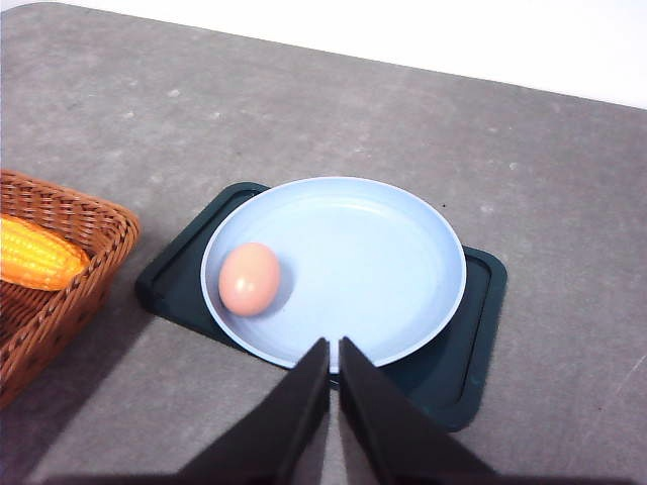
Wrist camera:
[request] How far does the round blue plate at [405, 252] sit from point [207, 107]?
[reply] about 33.9 cm
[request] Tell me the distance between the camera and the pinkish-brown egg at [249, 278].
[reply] about 32.0 cm
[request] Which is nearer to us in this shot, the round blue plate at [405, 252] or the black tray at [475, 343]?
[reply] the black tray
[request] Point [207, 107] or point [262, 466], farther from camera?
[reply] point [207, 107]
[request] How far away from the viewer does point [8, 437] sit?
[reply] about 27.9 cm
